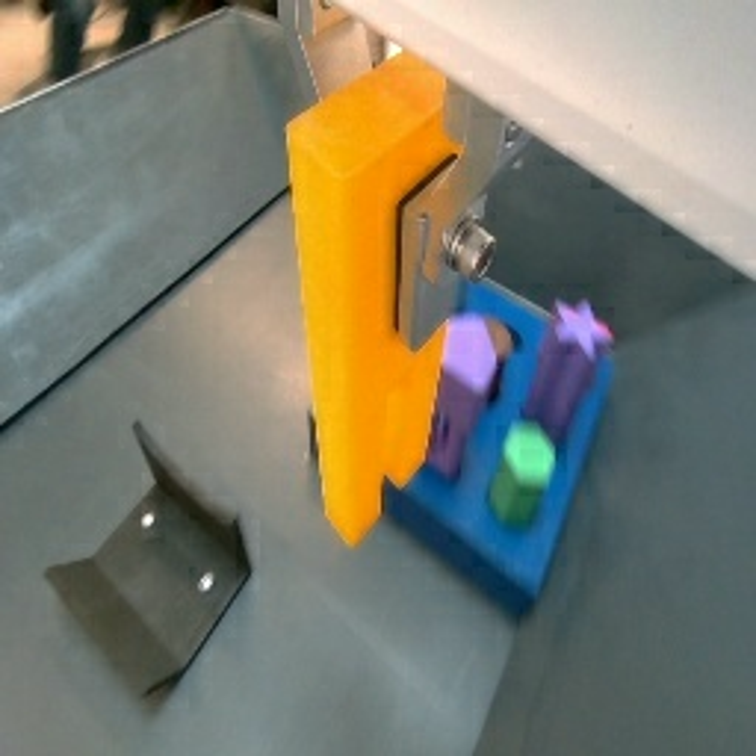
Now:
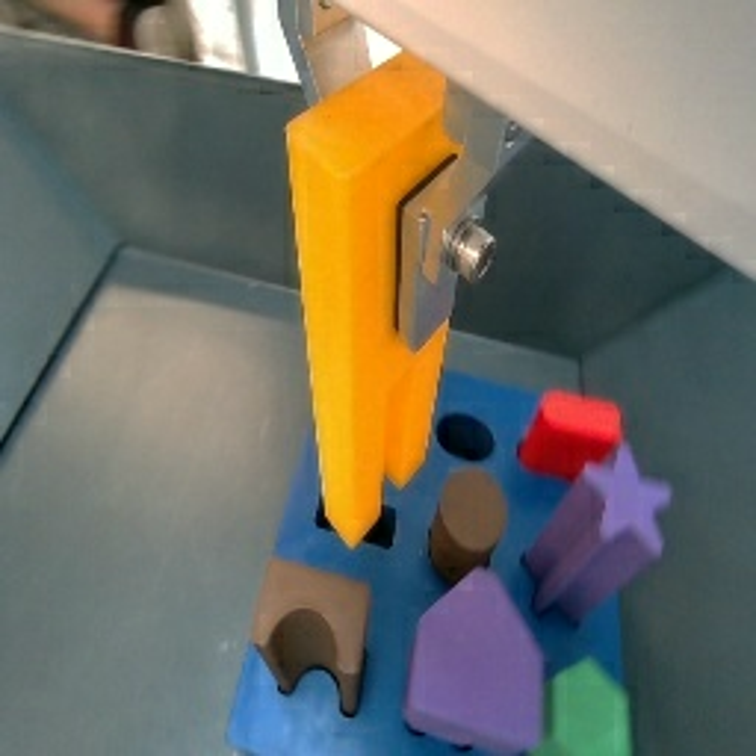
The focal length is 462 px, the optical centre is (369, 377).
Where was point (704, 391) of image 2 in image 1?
[692, 361]
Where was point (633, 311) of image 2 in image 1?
[661, 313]
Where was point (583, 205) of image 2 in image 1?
[628, 215]
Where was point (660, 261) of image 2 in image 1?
[685, 274]
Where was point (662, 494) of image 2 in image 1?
[604, 334]
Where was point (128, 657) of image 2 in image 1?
[257, 380]
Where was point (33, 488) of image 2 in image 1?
[225, 280]
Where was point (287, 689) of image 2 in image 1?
hidden
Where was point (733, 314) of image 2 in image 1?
[731, 316]
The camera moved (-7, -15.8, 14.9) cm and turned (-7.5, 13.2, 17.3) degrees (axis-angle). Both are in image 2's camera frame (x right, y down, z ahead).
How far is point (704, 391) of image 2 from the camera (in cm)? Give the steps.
Same point in image 1: (692, 361)
Lens distortion: small
With the camera's turn undone = (692, 361) rotated by (7.5, -13.2, -17.3) degrees = (535, 234)
Shift in x = 535 − 704 = -169 px
Pixels from centre = 535 − 369 = 166 px
Depth = (focal length × move right − pixels from centre × move ahead) / shift = (462 × (-7) − 166 × 14.9) / (-169) = (-3234 − 2473.4) / (-169) = -5707.4 / (-169) = 33.8 cm
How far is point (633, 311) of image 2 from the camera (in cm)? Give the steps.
Same point in image 1: (661, 313)
Lens distortion: small, but non-square pixels can throw off triangulation
Estimated depth ≈ 41.1 cm
